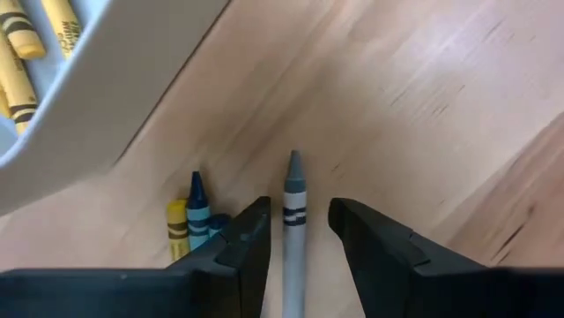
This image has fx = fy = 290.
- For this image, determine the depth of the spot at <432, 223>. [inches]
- It's about 3.8 inches away.
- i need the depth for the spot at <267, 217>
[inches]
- Depth: 3.5 inches.
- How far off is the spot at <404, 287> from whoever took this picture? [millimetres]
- 63 millimetres or so.
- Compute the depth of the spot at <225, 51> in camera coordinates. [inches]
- I'd estimate 3.7 inches.
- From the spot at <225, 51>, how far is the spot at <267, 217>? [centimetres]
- About 5.6 centimetres apart.
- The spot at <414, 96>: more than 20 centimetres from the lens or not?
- no
